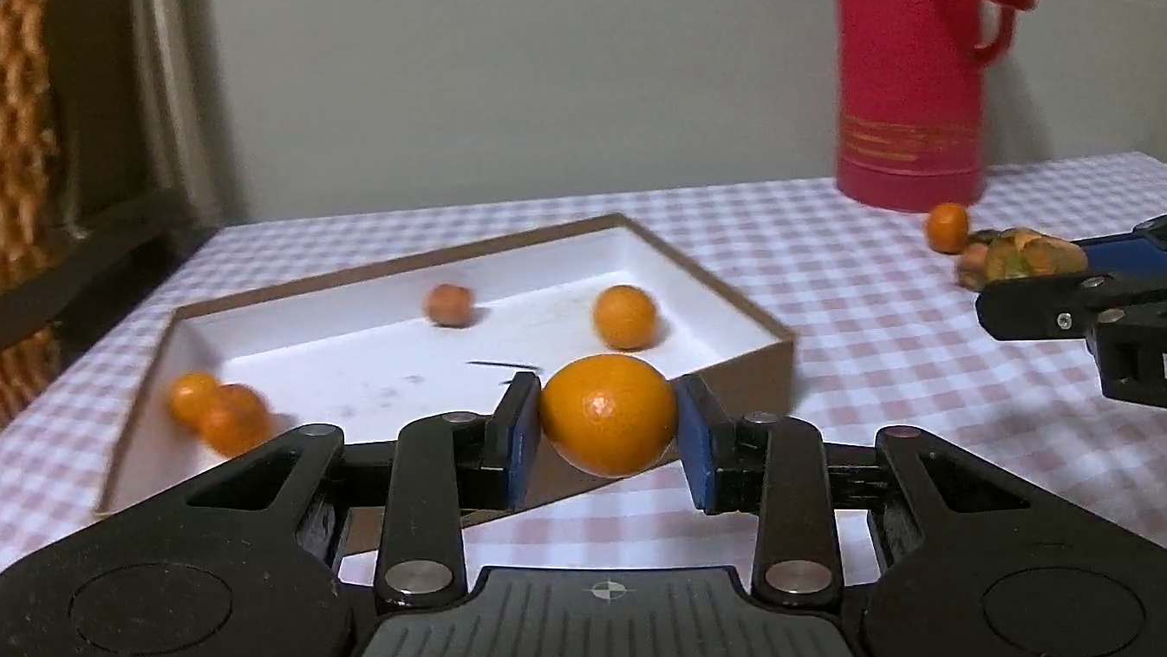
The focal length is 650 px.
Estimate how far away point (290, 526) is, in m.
0.066
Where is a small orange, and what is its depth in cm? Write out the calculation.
Position in the image: (607, 411)
Edges: (607, 353), (607, 477)
Size in the image = 477 - 353 = 124 px
Physical size: about 2.9 cm
Distance = focal length * physical size / size in the image = 650 * 2.9 / 124 = 15.2 cm
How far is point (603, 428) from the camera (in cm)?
13.8
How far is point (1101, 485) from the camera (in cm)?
21.4
